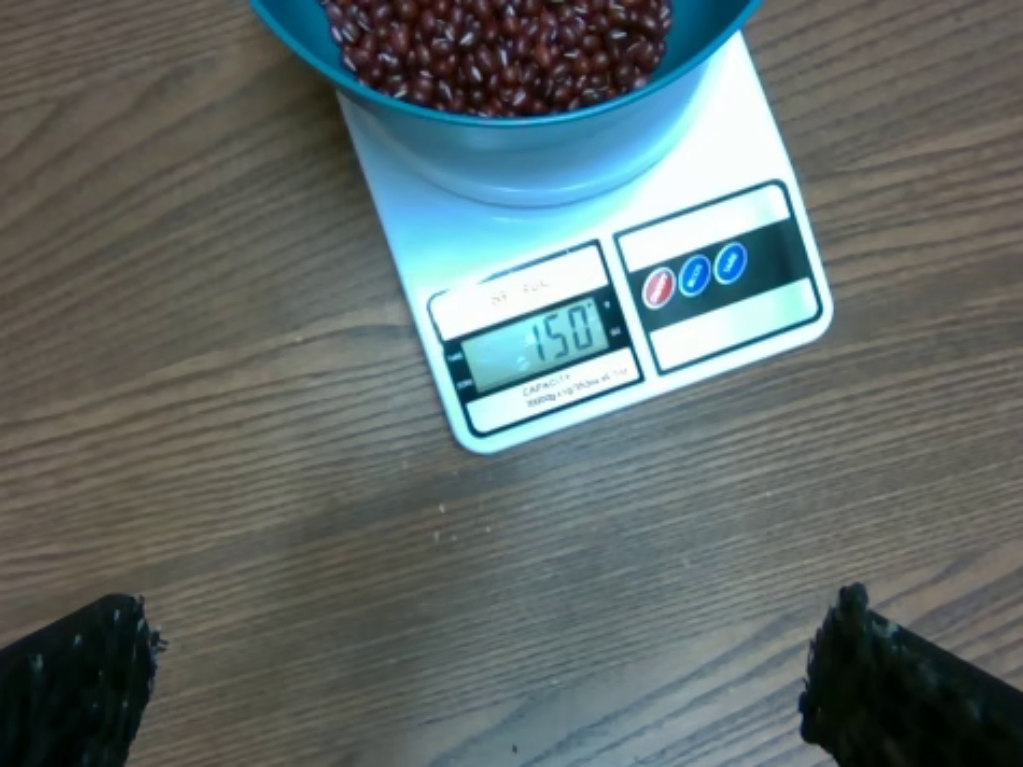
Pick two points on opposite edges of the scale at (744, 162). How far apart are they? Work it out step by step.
Actual size ~ 15.1 cm
Edge pixels: (402, 281), (783, 151)
Size in pixels = sqrt((783 - 402)**2 + (281 - 151)**2) = 403 px
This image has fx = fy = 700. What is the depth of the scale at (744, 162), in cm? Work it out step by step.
Distance = focal length * actual size / size in pixels = 700 * 15.1 / 403 = 26.2 cm
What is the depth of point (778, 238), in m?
0.262
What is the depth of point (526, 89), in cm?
22.4
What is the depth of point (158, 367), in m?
0.278
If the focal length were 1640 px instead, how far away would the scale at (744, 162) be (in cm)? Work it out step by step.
Distance = focal length * actual size / size in pixels = 1640 * 15.1 / 403 = 61.4 cm
